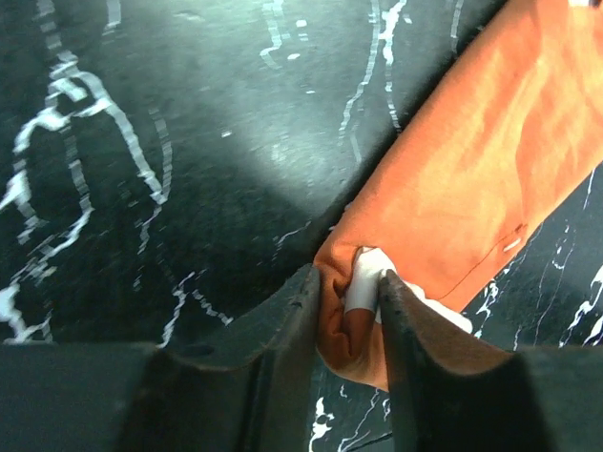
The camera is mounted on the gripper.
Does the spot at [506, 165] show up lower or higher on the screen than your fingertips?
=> Higher.
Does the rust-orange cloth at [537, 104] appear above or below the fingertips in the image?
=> Above.
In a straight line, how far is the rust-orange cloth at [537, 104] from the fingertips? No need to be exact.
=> Roughly 10 cm.
